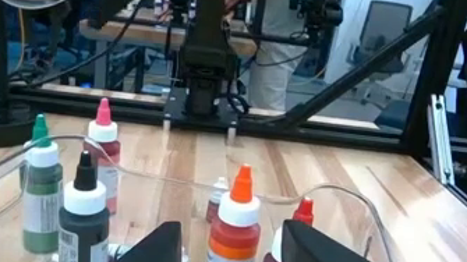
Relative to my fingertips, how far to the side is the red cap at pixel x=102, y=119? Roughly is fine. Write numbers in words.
one hundred one millimetres left
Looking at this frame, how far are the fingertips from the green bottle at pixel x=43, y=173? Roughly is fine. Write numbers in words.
two hundred eighty-eight millimetres
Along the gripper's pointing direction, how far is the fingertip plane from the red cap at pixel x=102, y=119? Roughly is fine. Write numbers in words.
three hundred twenty-nine millimetres
